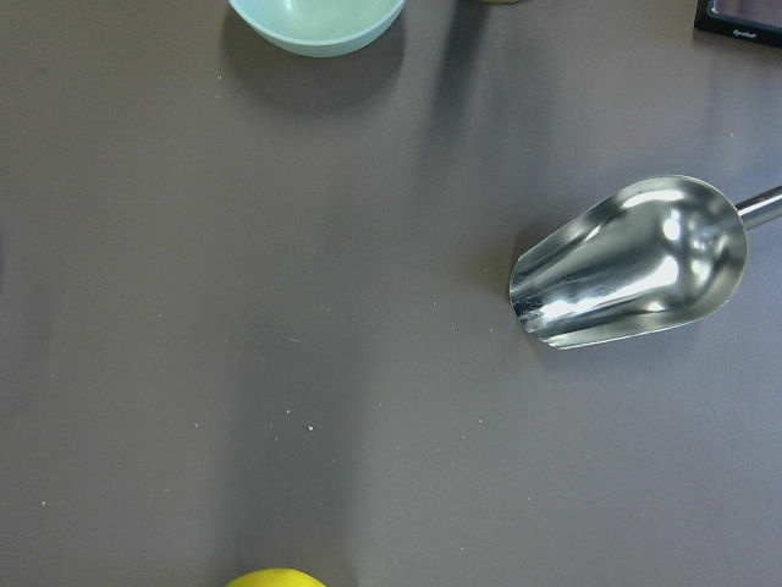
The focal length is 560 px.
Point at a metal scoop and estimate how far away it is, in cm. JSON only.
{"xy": [650, 259], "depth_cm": 37.9}
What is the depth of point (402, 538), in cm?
39.1
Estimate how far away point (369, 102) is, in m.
0.416
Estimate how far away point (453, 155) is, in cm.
41.1
